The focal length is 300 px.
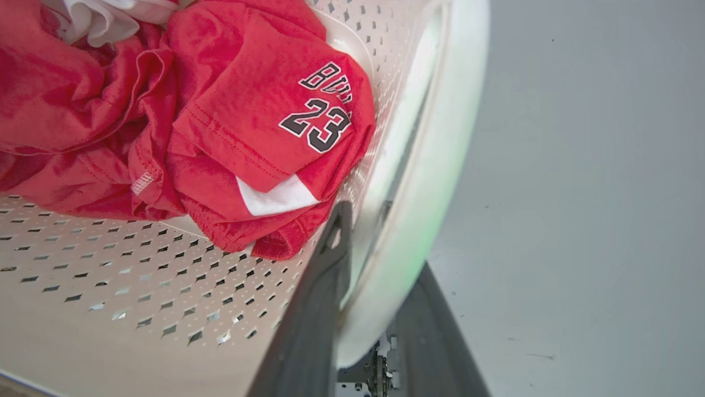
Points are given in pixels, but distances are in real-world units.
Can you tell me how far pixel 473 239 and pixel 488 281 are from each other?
0.196ft

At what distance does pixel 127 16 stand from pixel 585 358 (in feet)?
1.957

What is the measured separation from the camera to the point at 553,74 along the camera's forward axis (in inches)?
13.30

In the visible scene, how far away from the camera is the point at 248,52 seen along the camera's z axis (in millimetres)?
175

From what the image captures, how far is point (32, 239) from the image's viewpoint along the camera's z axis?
0.167 metres

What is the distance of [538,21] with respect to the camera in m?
0.330

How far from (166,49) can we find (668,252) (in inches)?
22.35

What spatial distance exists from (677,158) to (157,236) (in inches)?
21.79

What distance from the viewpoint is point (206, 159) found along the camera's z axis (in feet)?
0.595

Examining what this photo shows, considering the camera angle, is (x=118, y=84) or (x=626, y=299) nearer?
(x=118, y=84)

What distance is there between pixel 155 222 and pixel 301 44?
6.08 inches

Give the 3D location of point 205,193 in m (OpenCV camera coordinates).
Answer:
(-0.088, -0.003, 0.180)

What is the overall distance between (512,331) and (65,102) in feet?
1.612

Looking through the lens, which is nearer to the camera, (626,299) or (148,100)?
(148,100)

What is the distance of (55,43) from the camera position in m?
0.151

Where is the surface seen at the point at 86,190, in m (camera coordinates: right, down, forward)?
(-0.165, -0.005, 0.184)

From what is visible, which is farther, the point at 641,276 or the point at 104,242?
the point at 641,276

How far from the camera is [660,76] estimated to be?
0.327 m

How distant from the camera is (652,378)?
385 mm

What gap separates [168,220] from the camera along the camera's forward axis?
0.677 ft

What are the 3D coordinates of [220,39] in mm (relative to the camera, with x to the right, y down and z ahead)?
(-80, -96, 179)
